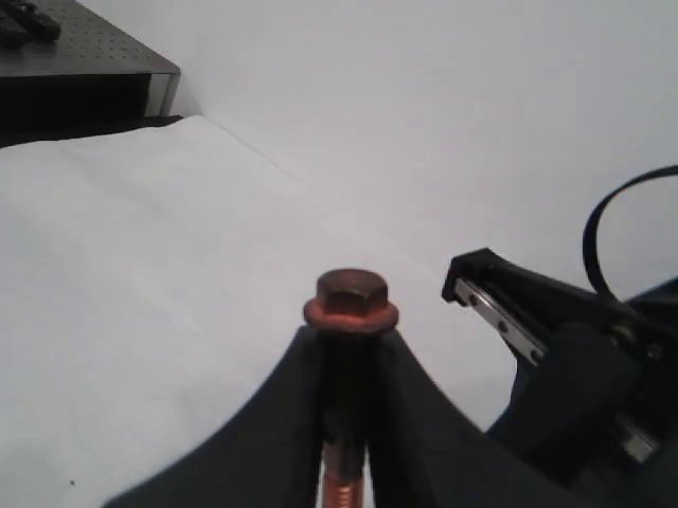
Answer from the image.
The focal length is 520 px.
Which is the closer of the two, the copper bolt near (349, 301) or point (584, 473)? Answer in a sentence.
=> I'd say the copper bolt near (349, 301).
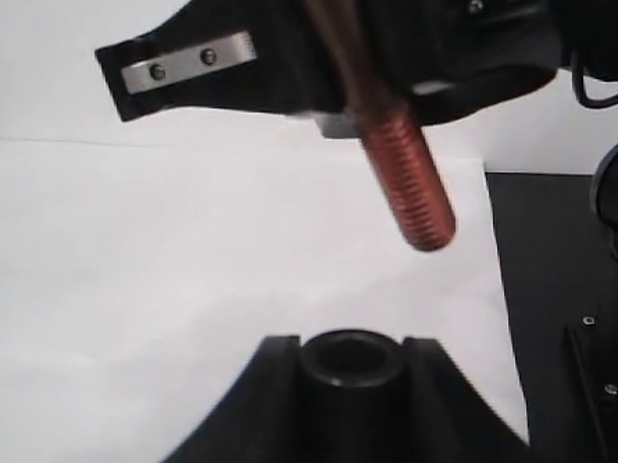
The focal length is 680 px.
Which is the closer of the two, point (131, 330) or the black sleeve near (346, 460)? Answer in a sentence.
=> I'd say the black sleeve near (346, 460).
